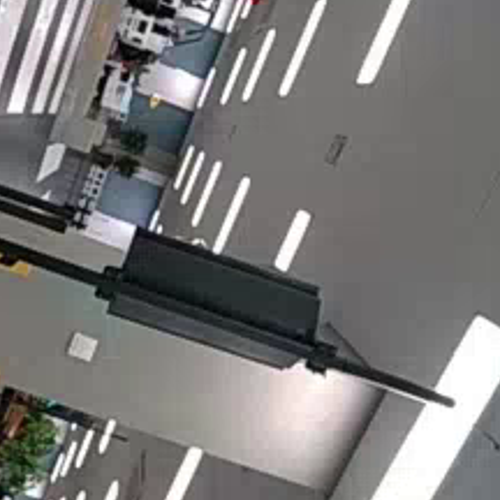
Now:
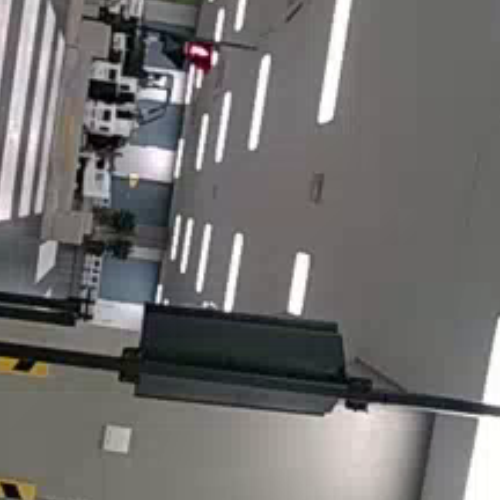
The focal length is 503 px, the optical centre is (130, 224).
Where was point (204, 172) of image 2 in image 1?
[228, 108]
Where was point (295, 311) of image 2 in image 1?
[282, 266]
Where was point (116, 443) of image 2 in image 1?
[82, 350]
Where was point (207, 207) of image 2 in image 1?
[222, 144]
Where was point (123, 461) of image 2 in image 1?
[86, 368]
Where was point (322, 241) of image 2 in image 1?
[326, 205]
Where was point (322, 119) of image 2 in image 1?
[362, 79]
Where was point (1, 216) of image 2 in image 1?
[13, 108]
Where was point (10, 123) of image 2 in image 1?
[40, 13]
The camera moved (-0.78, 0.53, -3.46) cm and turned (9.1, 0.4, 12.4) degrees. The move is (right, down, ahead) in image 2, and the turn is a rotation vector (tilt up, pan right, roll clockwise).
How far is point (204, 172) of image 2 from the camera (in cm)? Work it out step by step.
Match in image 1: (228, 108)
Lens distortion: small
With the camera's turn undone = (228, 108) rotated by (-9.1, -0.4, -12.4) degrees = (204, 172)
Parallax in x = 204 - 204 = 0 px, too small to triangulate
Depth by eye ≈ 933.5 cm
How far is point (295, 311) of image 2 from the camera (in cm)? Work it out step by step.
Match in image 1: (282, 266)
Lens distortion: small
With the camera's turn undone = (282, 266) rotated by (-9.1, -0.4, -12.4) degrees = (296, 313)
Parallax in y = 313 - 311 = 2 px, too small to triangulate
Depth by eye ≈ 426.2 cm
